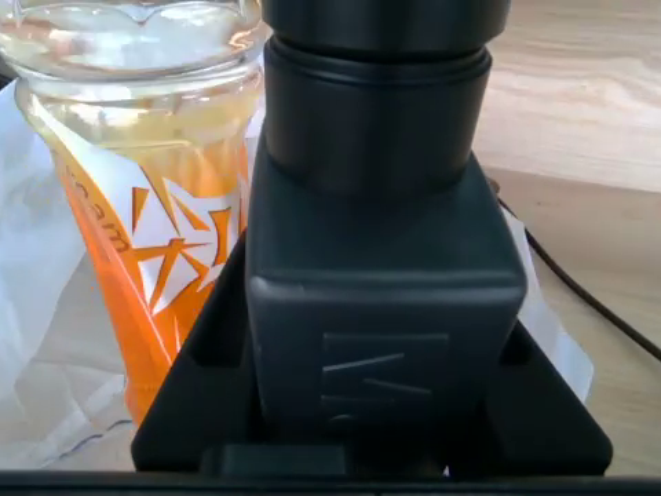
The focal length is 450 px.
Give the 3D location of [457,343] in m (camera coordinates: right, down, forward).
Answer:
(0.018, 0.014, 0.066)

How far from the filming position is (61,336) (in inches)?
8.71

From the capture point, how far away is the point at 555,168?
39.6 cm

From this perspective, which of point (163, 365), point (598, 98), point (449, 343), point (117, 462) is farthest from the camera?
point (598, 98)

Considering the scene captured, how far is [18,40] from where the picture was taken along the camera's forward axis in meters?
0.09

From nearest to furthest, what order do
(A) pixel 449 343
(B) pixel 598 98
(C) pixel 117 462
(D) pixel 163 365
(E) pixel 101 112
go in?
(A) pixel 449 343
(E) pixel 101 112
(D) pixel 163 365
(C) pixel 117 462
(B) pixel 598 98

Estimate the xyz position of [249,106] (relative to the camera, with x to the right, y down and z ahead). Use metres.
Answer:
(-0.020, -0.035, 0.110)

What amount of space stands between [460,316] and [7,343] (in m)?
0.21

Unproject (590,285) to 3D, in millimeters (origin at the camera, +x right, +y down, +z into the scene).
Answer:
(173, 25, 305)

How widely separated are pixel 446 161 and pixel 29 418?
215mm

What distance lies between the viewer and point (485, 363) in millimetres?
69

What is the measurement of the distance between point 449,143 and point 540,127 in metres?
0.36

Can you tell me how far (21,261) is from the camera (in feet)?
0.69

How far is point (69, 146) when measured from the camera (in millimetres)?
99

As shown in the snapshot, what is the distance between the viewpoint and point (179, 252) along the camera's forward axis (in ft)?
0.40

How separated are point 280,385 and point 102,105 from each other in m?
0.07

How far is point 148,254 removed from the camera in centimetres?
11.7

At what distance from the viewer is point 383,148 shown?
6.5cm

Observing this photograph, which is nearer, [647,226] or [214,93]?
[214,93]

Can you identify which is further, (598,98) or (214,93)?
(598,98)

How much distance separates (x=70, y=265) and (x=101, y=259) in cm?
13.4

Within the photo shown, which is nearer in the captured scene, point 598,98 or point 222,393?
point 222,393
